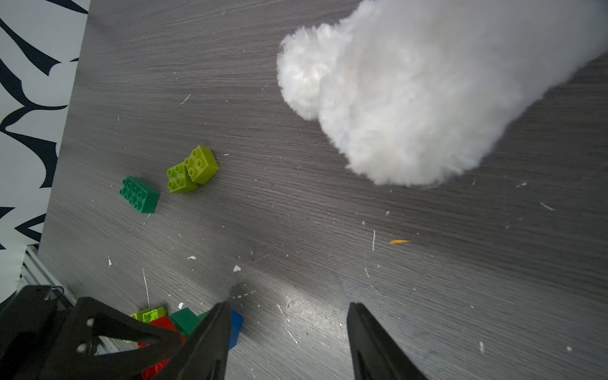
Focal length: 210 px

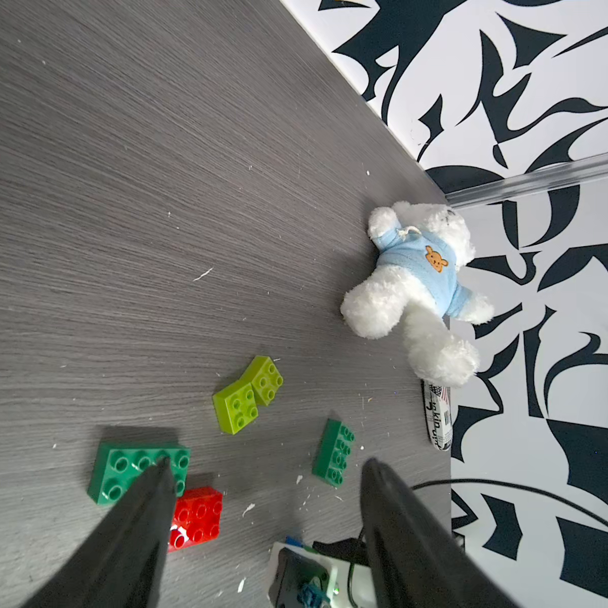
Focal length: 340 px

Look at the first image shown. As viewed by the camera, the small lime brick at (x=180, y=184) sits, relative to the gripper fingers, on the left.
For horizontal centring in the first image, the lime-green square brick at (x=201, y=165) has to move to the right.
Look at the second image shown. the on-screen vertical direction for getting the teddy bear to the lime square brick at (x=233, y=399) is down
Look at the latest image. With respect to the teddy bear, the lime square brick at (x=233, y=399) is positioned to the left in the frame.
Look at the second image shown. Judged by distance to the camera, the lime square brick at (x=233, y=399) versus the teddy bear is closer.
